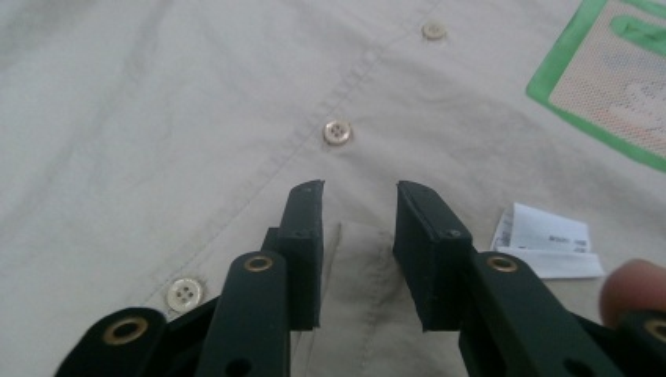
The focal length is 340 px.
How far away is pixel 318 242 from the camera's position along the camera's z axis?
75mm

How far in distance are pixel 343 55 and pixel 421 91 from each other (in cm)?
3.9

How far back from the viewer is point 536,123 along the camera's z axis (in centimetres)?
14.2

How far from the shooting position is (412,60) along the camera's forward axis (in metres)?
0.150

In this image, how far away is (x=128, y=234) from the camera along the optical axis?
0.380 feet

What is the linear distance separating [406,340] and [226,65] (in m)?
0.130

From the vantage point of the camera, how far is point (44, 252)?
0.112m

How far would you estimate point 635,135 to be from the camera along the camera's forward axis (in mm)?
140

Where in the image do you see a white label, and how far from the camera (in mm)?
(542,239), 120 mm

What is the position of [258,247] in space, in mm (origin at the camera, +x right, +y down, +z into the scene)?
(-24, 20, 113)

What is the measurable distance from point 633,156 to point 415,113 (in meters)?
0.088

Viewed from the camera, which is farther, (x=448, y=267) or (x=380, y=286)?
(x=380, y=286)

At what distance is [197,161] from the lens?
12.8 cm

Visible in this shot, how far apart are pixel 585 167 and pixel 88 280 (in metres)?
0.184

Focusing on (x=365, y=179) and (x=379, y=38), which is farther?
(x=379, y=38)

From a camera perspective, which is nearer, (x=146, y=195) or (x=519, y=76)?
(x=146, y=195)

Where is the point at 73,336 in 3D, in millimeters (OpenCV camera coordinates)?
(-78, 45, 102)

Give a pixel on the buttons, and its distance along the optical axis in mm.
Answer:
(338, 132), 133 mm

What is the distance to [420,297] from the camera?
0.254 ft
